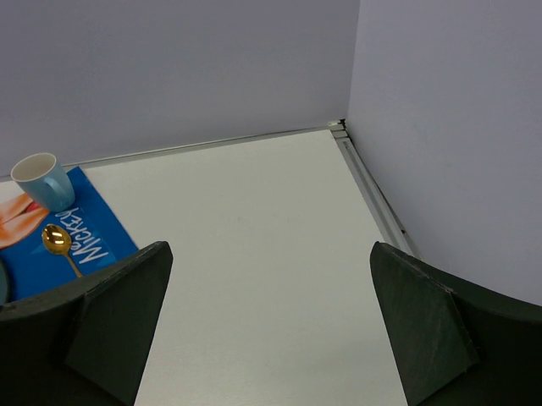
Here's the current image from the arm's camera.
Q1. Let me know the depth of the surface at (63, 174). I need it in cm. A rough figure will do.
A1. 65 cm.

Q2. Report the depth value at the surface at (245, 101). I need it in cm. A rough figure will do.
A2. 76 cm.

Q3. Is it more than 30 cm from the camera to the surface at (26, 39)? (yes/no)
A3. Yes.

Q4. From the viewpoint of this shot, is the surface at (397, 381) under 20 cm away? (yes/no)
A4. No.

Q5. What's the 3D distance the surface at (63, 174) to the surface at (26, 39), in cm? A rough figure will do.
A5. 25 cm.

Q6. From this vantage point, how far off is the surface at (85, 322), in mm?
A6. 83 mm.

